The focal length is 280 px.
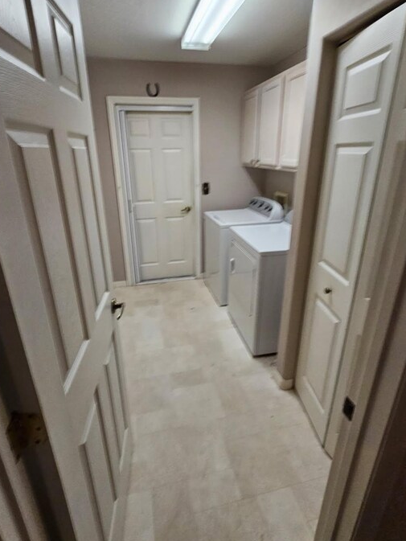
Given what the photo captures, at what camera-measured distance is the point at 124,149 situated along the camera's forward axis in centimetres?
291

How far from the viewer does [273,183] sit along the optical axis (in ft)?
10.3

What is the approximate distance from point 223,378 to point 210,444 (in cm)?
50

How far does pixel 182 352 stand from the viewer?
2372 mm

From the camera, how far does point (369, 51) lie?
1018mm

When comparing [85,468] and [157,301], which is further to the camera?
[157,301]

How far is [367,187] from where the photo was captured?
110 cm

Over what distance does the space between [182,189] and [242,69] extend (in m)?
1.42

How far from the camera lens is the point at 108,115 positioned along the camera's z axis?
8.97 feet

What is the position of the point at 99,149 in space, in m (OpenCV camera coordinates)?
(-1.08, -1.27, 2.86)

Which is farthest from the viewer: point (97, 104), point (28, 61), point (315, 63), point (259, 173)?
point (259, 173)

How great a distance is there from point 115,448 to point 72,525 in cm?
58

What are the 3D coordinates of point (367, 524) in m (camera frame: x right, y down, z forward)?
(0.45, 0.68, 0.81)

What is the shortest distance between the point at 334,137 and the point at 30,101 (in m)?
1.24

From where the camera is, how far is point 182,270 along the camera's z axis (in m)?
3.61

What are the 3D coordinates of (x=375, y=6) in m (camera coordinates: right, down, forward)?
(0.62, -0.95, 0.93)

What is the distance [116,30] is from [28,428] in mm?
2537

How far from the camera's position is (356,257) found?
120 centimetres

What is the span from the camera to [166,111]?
2869mm

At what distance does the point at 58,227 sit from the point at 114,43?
236 centimetres

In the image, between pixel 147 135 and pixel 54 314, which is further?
pixel 147 135

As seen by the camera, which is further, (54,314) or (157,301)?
(157,301)

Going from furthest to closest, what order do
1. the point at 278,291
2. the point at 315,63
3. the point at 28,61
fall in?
the point at 278,291 > the point at 315,63 > the point at 28,61
